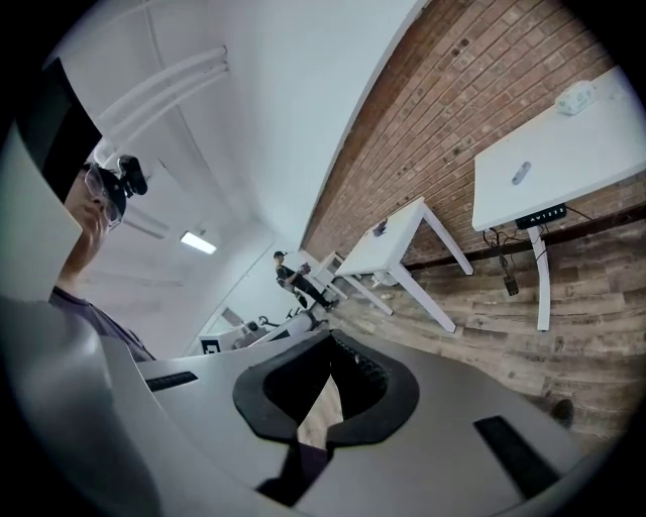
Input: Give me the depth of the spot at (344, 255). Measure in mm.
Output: roughly 2838 mm
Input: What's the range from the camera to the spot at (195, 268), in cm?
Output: roughly 363.8 cm
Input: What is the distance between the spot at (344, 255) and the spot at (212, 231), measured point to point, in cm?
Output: roughly 326.5 cm
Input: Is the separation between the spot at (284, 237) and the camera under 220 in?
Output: yes
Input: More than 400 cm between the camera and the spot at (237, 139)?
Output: no
